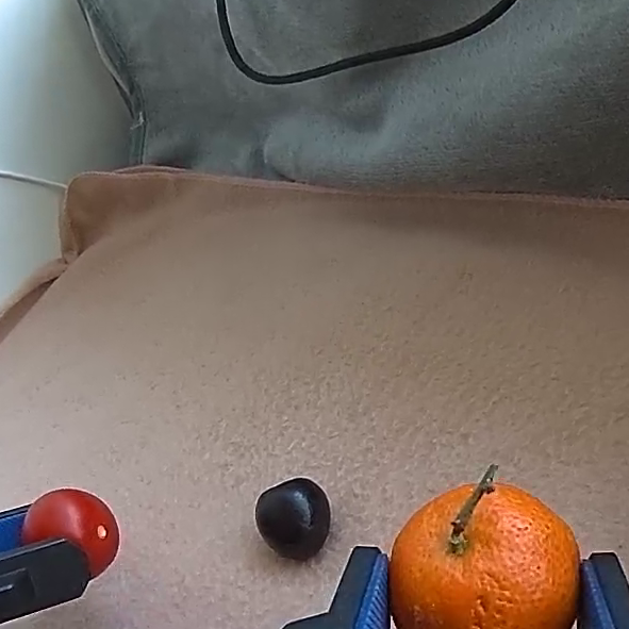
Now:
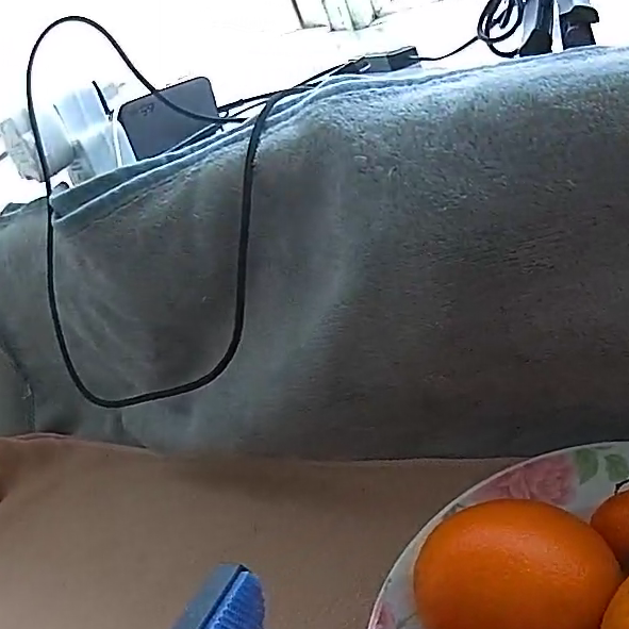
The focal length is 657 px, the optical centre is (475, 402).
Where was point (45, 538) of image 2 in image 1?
[140, 288]
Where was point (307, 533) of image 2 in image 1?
[548, 284]
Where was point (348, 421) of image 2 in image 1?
out of view
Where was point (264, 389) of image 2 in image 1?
[529, 73]
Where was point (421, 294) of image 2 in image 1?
out of view
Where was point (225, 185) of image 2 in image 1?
out of view
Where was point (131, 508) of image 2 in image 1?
[269, 249]
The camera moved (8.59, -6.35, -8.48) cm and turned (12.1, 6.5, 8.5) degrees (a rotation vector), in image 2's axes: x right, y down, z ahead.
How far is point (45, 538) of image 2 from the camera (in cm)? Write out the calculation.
Match in image 1: (140, 288)
Lens distortion: too large to triangulate
Depth ≈ 39.5 cm
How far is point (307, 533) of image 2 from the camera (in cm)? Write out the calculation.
Match in image 1: (548, 284)
Lens distortion: too large to triangulate
Depth ≈ 33.6 cm
